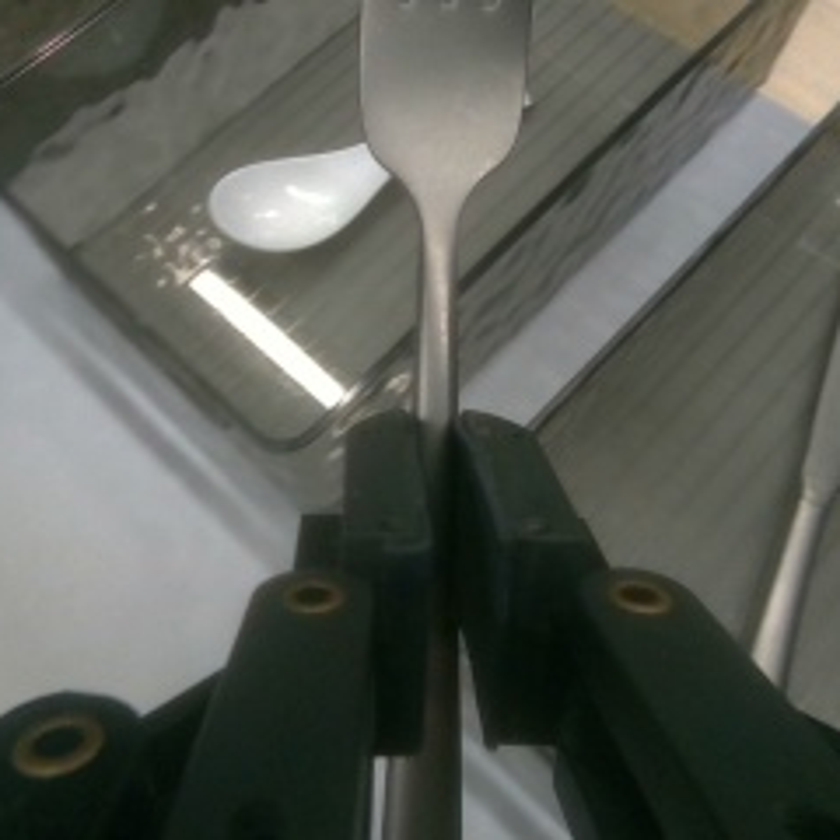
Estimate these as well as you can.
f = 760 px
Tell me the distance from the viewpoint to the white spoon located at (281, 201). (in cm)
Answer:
Roughly 27.7 centimeters.
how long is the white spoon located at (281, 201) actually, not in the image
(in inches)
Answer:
Somewhere around 2.4 inches.
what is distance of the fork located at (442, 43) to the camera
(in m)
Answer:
0.095 meters or so.
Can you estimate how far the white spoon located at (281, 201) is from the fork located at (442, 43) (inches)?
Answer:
I get 7.4 inches.
